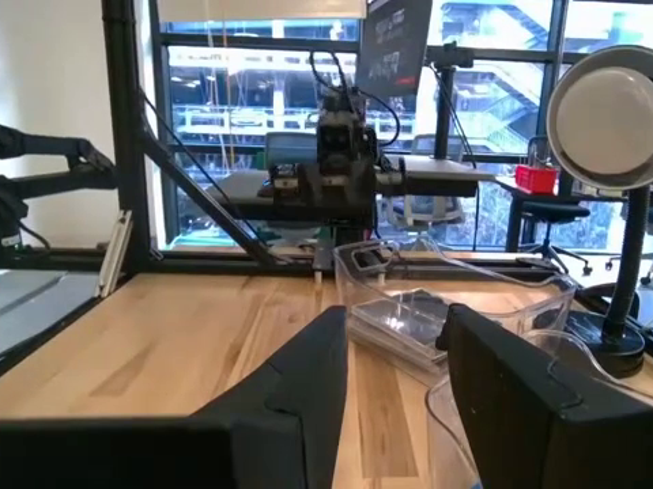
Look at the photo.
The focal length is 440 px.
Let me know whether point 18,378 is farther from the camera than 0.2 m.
yes
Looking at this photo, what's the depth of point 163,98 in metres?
3.59
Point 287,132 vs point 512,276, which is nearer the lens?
point 512,276
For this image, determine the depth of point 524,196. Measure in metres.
2.41
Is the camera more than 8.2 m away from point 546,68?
no
